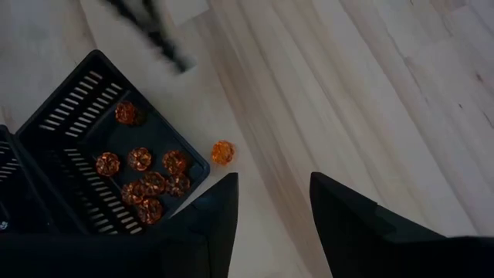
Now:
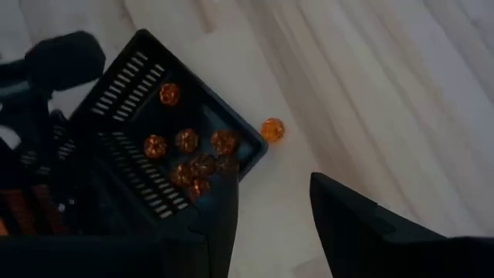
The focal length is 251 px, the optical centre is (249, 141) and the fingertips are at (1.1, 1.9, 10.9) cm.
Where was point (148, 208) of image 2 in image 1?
[92, 227]
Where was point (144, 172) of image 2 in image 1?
[94, 190]
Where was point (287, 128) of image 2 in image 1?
[236, 150]
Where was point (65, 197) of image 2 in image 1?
[5, 214]
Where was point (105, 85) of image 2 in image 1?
[56, 102]
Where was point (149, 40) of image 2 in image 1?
[102, 62]
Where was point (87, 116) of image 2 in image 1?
[36, 131]
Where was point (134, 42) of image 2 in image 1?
[87, 62]
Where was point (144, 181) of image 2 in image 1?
[92, 199]
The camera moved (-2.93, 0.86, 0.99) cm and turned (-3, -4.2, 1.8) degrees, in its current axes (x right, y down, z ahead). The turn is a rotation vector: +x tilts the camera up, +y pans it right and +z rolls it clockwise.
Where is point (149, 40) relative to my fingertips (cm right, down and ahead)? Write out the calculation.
In image 1: (102, 62)
Lens distortion: small
Without the rotation = (102, 62) rotated by (3, 4.2, -1.8) degrees = (121, 55)
Parallax in x = 121 - 149 = -28 px
Pixels from centre = 121 - 249 = -128 px
Depth = (focal length × move right - pixels from centre × move ahead) / parallax = (251 × (-2.93) - (-128) × 0.99) / (-28) = (-735.43 - (-126.72)) / (-28) = -608.71 / (-28) = 21.7 cm
Right of the camera = (x - centre x) × depth / focal length = (149 - 249) × 21.7 / 251 = -8.6 cm
Down from the camera = (y - centre y) × depth / focal length = (40 - 141) × 21.7 / 251 = -8.7 cm
Offset = (right, down, depth) - fingertips = (-8.6, -8.7, 21.7) - (1.1, 1.9, 10.9) = (-9.7, -10.6, 10.8) cm
Between the fingers? no
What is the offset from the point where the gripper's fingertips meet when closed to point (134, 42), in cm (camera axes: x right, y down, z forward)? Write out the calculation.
In image 1: (87, 62)
Lens distortion: small
Without the rotation = (87, 62) rotated by (3, 4.2, -1.8) degrees = (107, 56)
Parallax in x = 107 - 134 = -27 px
Pixels from centre = 107 - 249 = -142 px
Depth = (focal length × move right - pixels from centre × move ahead) / parallax = (251 × (-2.93) - (-142) × 0.99) / (-27) = (-735.43 - (-140.58)) / (-27) = -594.85 / (-27) = 22.0 cm
Right of the camera = (x - centre x) × depth / focal length = (134 - 249) × 22.0 / 251 = -10.1 cm
Down from the camera = (y - centre y) × depth / focal length = (42 - 141) × 22.0 / 251 = -8.7 cm
Offset = (right, down, depth) - fingertips = (-10.1, -8.7, 22.0) - (1.1, 1.9, 10.9) = (-11.2, -10.6, 11.1) cm
Between the fingers? no
